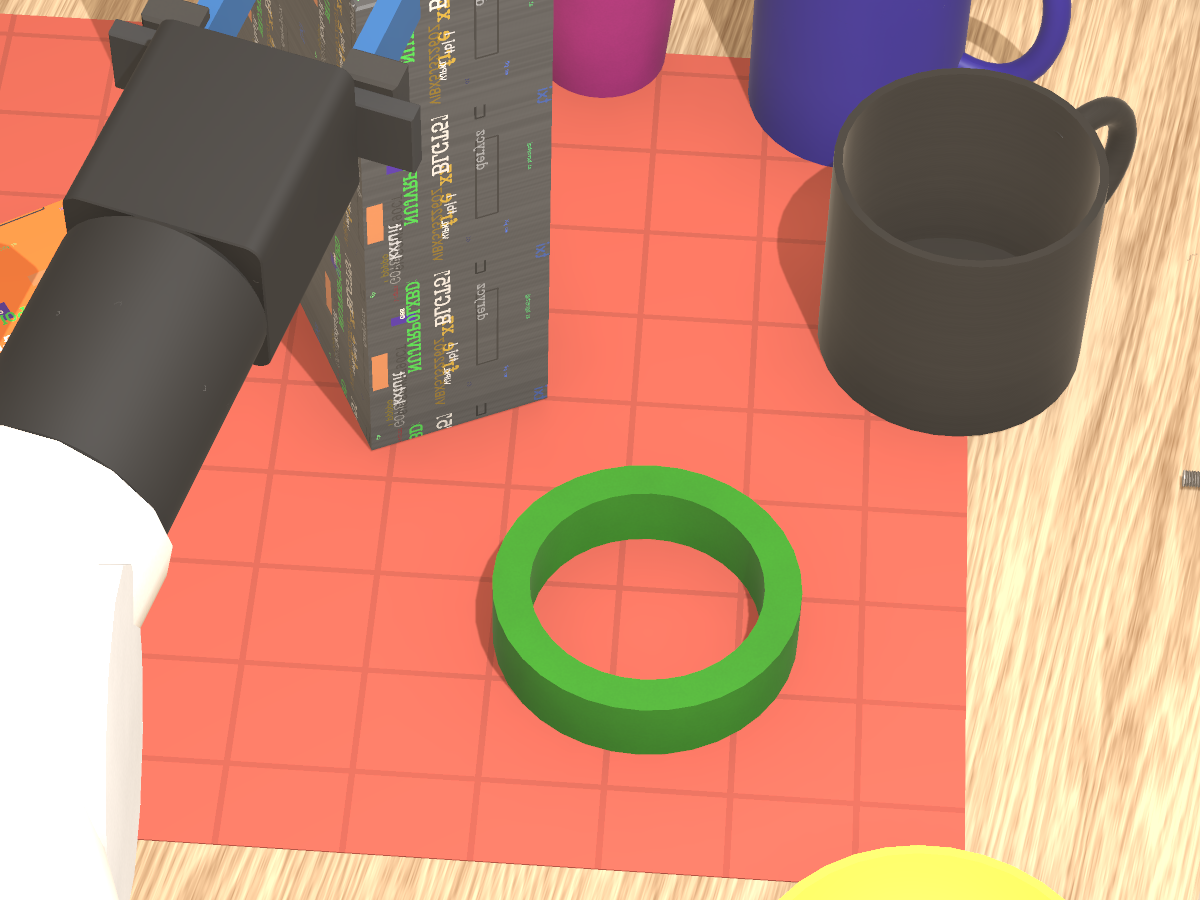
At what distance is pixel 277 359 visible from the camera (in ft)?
4.539

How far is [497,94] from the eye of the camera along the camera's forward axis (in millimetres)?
1251

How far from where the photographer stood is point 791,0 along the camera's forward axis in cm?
139.8

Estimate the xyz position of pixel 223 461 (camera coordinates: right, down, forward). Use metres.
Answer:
(-0.127, 0.004, 1.354)

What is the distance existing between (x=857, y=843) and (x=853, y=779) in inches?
0.96

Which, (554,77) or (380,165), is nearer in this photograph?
(380,165)

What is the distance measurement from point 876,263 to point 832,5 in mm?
115

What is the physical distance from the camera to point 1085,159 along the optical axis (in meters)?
1.349

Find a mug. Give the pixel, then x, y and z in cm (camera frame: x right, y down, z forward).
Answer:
(966, 201), at (12.9, -8.7, 140.6)

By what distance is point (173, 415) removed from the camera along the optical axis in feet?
3.228

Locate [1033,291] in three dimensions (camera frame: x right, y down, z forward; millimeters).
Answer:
(143, -52, 1317)

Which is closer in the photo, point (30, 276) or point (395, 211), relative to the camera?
point (395, 211)

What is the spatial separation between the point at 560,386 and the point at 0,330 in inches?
7.54

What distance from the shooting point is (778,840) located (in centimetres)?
126.0

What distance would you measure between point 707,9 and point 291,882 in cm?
41.5

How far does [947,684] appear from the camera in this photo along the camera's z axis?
51.19 inches

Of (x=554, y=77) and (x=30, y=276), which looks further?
(x=554, y=77)

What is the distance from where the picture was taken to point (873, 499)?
53.11 inches
